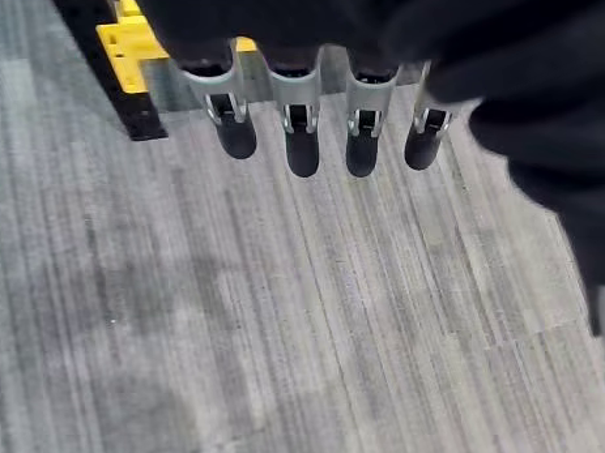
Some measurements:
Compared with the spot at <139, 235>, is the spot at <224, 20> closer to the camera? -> Yep
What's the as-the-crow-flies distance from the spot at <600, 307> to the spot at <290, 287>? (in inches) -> 20.7
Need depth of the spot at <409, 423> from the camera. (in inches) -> 21.3
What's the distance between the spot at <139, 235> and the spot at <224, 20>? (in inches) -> 22.1
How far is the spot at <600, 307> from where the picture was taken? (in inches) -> 3.3
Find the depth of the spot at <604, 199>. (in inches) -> 2.6
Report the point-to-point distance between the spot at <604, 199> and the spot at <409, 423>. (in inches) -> 22.2
